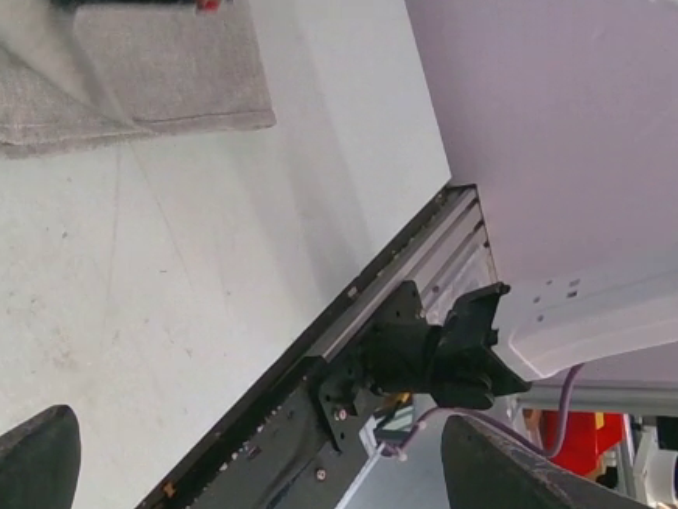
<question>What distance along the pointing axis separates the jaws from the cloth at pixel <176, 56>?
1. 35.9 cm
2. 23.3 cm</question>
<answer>1.</answer>
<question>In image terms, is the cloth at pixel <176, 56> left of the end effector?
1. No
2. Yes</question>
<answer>2.</answer>
